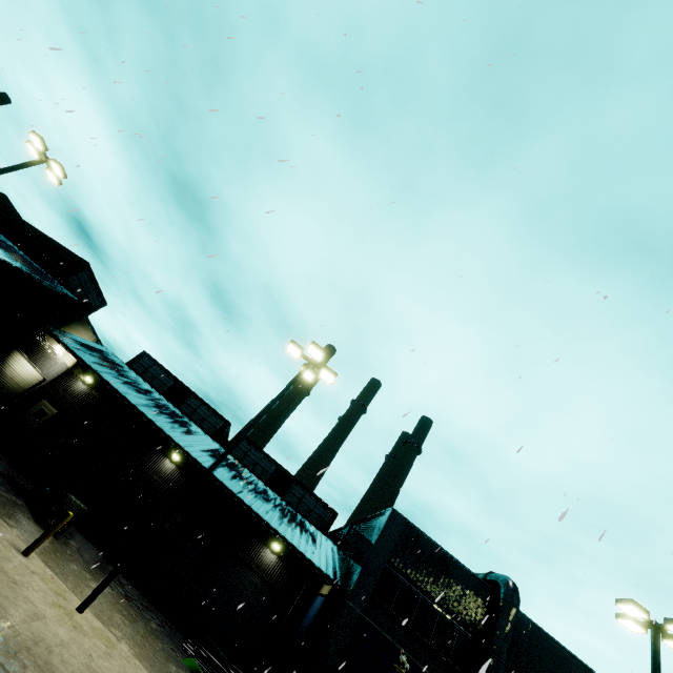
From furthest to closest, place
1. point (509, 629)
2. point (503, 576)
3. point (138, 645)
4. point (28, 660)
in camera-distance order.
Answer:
point (503, 576) > point (509, 629) > point (138, 645) > point (28, 660)

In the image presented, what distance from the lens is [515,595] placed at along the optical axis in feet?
57.3

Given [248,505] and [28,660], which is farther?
[248,505]

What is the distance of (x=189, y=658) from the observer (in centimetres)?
1219

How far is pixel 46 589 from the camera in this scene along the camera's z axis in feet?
26.4

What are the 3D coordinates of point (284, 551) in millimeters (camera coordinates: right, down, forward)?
(-3567, 14738, 23062)

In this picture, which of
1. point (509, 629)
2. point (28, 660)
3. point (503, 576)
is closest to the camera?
point (28, 660)

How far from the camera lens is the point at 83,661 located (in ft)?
21.9

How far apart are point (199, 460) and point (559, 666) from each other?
2185cm

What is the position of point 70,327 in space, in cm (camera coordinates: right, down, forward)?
(-1874, -63, 2375)

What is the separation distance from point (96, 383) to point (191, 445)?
1112cm

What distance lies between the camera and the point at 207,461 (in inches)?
807

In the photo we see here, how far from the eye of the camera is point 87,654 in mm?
7023

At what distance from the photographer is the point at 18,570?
773cm

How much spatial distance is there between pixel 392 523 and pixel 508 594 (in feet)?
21.9

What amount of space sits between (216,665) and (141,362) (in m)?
24.3

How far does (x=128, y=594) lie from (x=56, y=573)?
5.50 metres

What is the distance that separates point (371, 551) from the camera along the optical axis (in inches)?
698

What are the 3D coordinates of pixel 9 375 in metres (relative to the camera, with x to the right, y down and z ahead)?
(-21.67, 2.62, 22.33)

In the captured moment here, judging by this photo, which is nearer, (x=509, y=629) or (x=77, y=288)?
(x=509, y=629)

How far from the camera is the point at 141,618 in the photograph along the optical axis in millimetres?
12477

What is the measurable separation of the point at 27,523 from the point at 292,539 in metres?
12.0

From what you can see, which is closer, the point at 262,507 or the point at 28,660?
the point at 28,660
